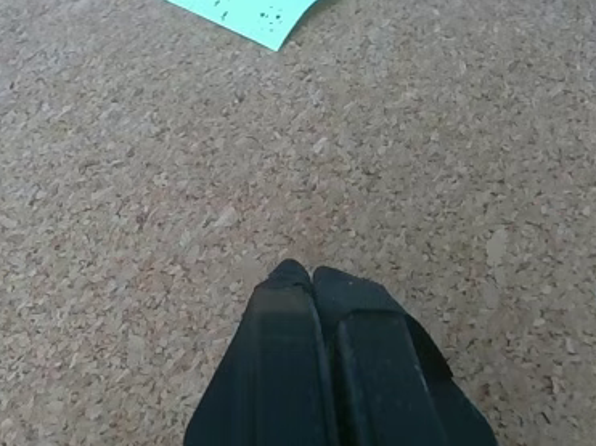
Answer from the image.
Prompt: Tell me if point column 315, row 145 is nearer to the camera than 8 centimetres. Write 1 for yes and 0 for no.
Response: 0

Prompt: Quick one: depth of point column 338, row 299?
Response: Close to 8.9 centimetres.

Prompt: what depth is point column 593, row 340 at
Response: About 10.0 centimetres.

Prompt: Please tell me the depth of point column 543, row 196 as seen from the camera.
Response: Close to 11.8 centimetres.

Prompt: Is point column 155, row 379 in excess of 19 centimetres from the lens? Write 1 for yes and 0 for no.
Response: 0

